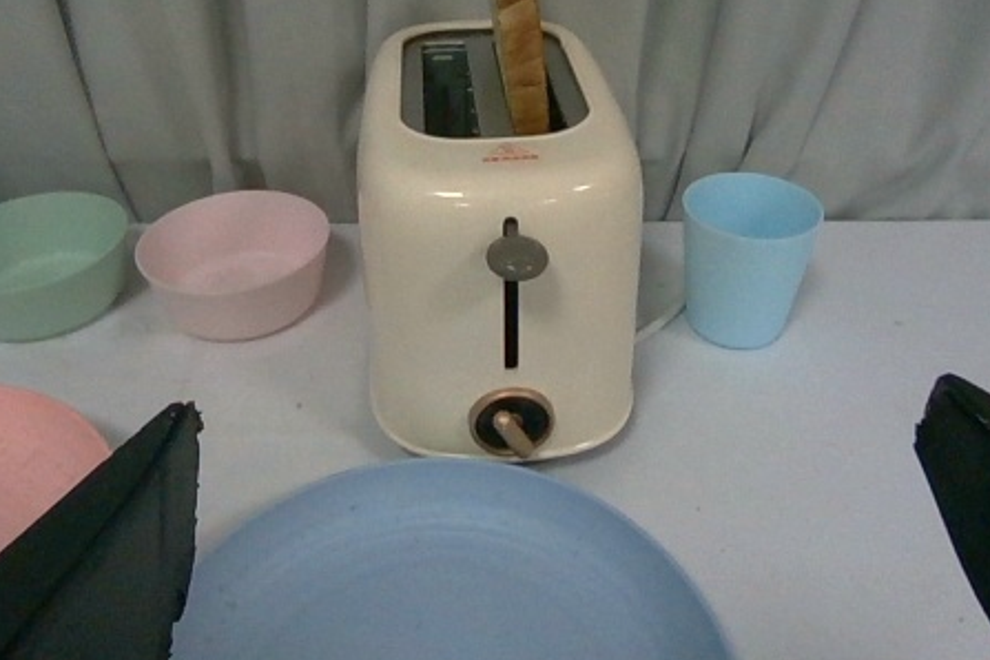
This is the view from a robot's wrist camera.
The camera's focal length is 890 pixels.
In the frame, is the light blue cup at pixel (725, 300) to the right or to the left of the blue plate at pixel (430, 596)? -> Right
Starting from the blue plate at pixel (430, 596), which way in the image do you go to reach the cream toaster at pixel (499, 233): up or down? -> Up
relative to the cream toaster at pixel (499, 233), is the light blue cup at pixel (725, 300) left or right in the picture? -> Right
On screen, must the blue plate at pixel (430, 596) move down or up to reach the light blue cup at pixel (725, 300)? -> Up
